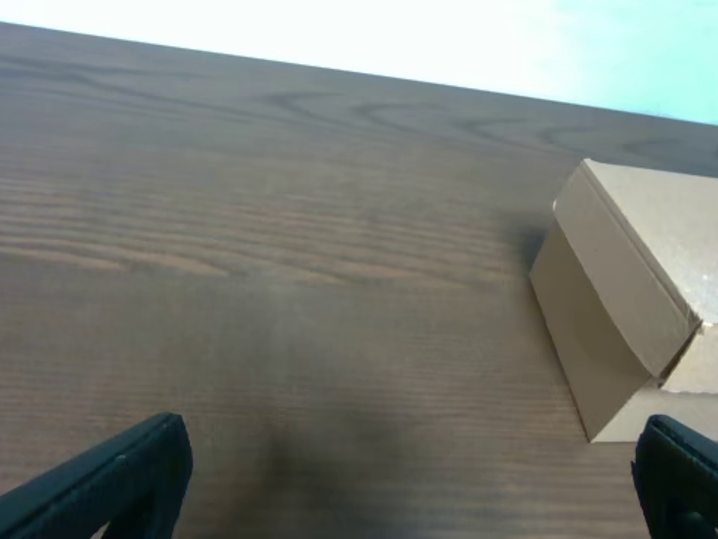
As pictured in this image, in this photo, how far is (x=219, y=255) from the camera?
33.1 centimetres

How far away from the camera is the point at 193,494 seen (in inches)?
8.73

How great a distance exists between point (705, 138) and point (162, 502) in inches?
28.53

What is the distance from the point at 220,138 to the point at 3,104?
0.17 m

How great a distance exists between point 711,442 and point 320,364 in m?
0.22

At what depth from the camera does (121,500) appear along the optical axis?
80mm

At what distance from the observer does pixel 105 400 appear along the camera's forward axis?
250 mm

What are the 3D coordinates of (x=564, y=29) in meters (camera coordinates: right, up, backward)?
(0.241, 0.282, -0.545)

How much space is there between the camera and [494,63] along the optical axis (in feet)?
1.88

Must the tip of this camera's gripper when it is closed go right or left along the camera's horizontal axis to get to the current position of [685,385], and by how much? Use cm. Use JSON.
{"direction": "right", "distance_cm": 13.5}

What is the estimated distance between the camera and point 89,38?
546 mm

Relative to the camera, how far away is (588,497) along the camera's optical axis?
0.23m

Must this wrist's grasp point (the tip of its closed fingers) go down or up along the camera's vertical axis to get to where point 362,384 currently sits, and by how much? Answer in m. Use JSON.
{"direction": "down", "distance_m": 0.030}

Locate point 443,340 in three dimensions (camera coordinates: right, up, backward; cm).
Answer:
(5.3, -4.4, -29.9)

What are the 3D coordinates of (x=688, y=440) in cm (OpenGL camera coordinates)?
(5.5, -2.9, -7.5)

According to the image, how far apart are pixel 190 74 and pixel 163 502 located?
0.51 metres

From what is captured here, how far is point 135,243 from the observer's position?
1.083 feet

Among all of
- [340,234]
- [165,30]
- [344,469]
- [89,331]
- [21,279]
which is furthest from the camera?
[165,30]

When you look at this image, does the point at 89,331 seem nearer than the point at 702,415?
No

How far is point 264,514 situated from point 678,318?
0.648ft

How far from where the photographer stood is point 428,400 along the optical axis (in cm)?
26.8

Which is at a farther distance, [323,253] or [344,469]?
[323,253]

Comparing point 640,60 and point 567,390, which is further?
point 640,60

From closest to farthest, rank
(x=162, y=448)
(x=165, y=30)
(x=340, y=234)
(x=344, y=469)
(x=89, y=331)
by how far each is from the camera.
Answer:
(x=162, y=448) < (x=344, y=469) < (x=89, y=331) < (x=340, y=234) < (x=165, y=30)

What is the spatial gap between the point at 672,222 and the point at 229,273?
0.852 feet

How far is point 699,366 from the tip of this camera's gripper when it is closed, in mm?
167

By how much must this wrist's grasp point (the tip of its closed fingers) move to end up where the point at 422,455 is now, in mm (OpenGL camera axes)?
(23, -60, -149)
